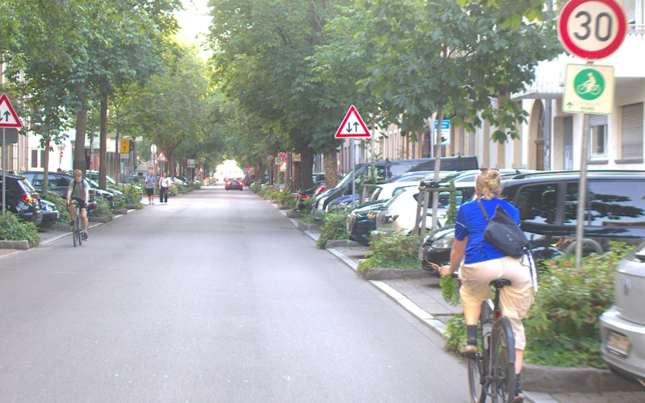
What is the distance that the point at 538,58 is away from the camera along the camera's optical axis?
78.1 ft

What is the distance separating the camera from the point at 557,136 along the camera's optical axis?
43542 millimetres

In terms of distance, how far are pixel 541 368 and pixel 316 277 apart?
1462 centimetres

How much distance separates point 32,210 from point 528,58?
15498 millimetres

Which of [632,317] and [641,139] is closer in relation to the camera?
[632,317]

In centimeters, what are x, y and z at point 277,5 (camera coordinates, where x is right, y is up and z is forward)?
(-136, 589, 4431)

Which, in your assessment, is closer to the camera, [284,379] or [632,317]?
[632,317]

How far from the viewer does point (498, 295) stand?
9062 mm

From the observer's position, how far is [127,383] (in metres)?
11.1

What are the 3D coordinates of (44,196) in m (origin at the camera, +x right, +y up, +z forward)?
(-6.75, 0.11, 35.45)

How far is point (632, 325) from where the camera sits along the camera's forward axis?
984cm

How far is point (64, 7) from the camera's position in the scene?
34.8m

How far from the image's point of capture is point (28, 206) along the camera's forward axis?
35.3 meters

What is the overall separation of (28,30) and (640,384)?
1081 inches

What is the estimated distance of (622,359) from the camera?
9.50 m

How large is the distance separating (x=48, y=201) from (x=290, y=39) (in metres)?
14.4

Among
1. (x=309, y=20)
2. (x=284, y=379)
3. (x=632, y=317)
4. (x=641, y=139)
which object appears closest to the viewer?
(x=632, y=317)

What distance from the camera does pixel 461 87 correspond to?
2354cm

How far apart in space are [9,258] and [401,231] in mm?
7818

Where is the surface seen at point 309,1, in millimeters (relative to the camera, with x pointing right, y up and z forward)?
(-413, 6057, 44765)

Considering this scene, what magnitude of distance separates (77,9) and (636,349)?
22183mm

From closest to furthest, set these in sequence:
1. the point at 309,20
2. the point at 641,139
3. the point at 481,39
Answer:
the point at 481,39 < the point at 641,139 < the point at 309,20
